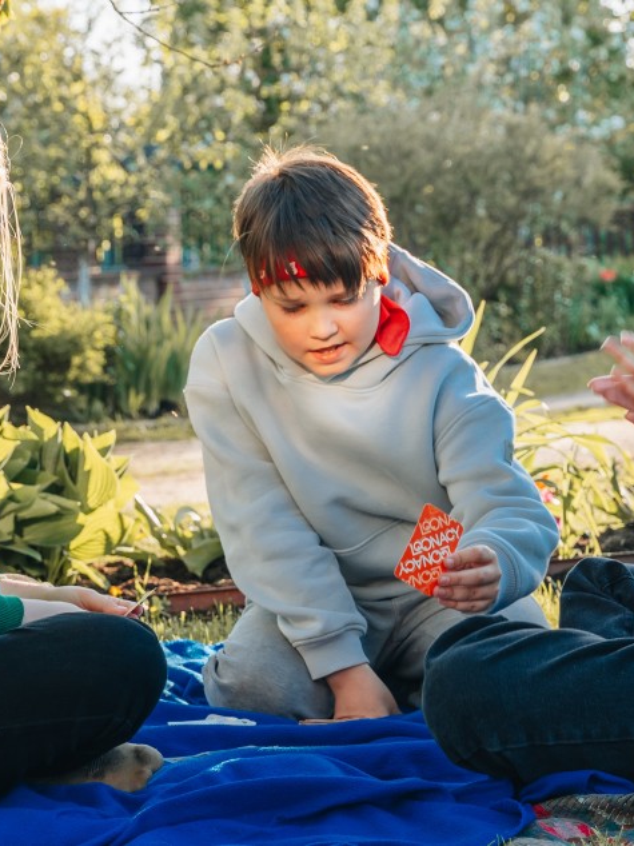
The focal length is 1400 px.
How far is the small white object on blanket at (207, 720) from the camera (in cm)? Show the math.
Edge pixels: (167, 722), (256, 722)
Physical size: about 19.8 cm
Size in the image = 256 - 167 = 89 px
Distance = focal length * physical size / size in the image = 1400 * 19.8 / 89 = 311.5 cm
